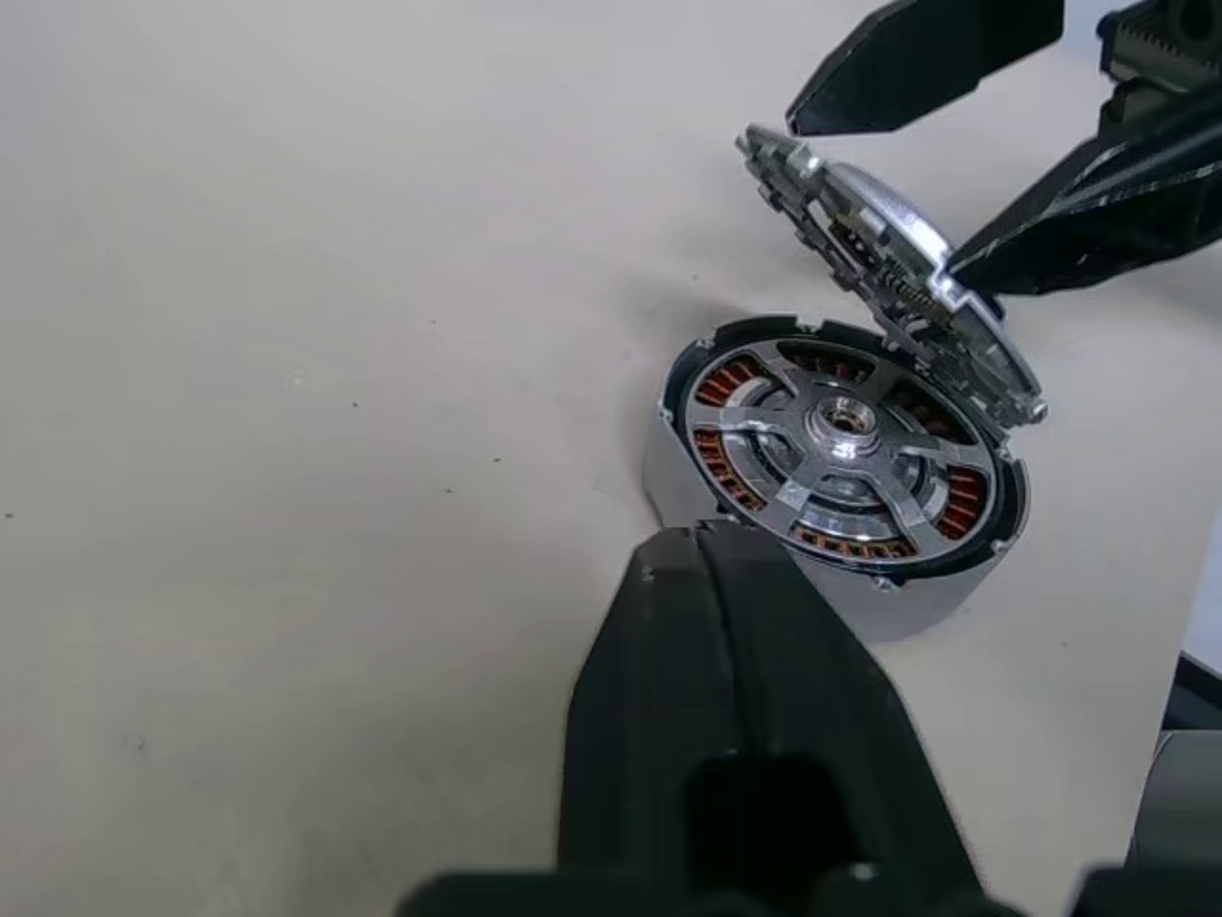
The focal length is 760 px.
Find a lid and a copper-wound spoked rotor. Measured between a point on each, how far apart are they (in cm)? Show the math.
Lid: at (884, 253), depth ~ 15.1 cm
Copper-wound spoked rotor: at (821, 440), depth ~ 15.4 cm
Difference across the image ~ 4.0 cm
Depth difference = 15.4 - 15.1 = 0.3 cm
Total distance = sqrt(difference across the image**2 + depth difference**2) = sqrt(4.0**2 + 0.3**2) = 4.0 cm
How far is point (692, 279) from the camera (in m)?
0.211
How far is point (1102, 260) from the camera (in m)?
0.140
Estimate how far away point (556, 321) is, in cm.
18.7
